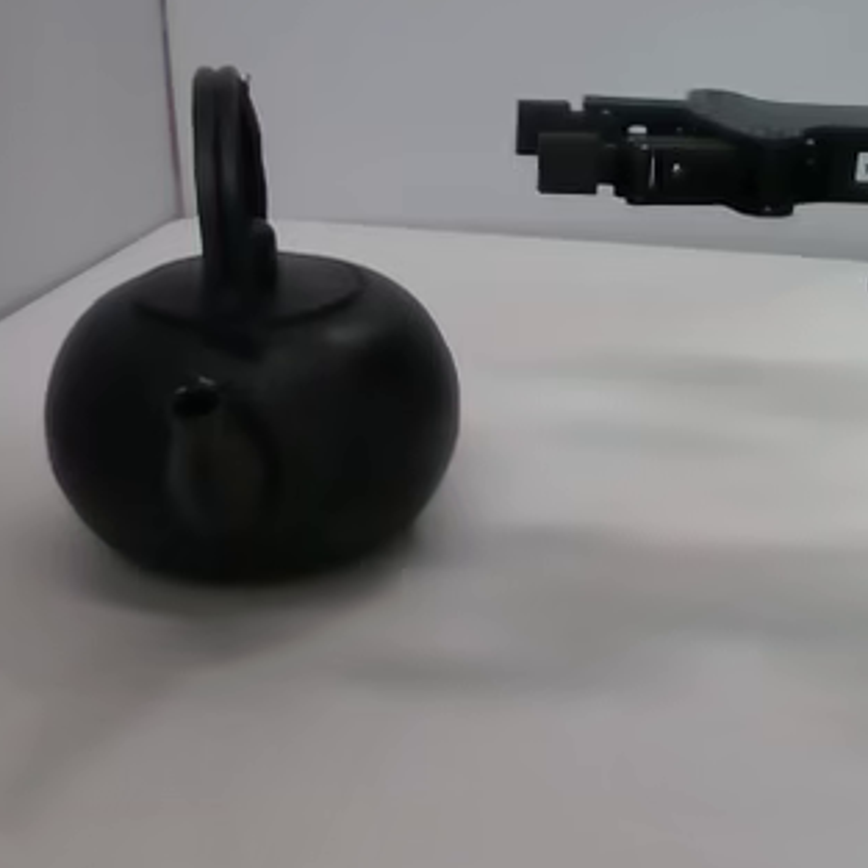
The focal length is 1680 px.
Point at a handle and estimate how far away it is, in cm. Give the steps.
Pixel: (226, 123)
Opposite edges: (223, 66), (242, 307)
Apparent size = √((242 - 223)² + (307 - 66)²) = 242 px
Real size ≈ 7.7 cm
Depth = focal length · real size / apparent size = 1680 · 7.7 / 242 = 53.5 cm
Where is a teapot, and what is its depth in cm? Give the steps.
Pixel: (250, 403)
Opposite edges: (120, 285), (454, 449)
Apparent size = √((454 - 120)² + (449 - 285)²) = 372 px
Real size ≈ 12.1 cm
Depth = focal length · real size / apparent size = 1680 · 12.1 / 372 = 54.6 cm
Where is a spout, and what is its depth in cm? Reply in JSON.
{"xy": [220, 483], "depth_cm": 49.6}
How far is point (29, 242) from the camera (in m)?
0.81
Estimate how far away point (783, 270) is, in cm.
86.5
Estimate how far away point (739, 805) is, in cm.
43.6
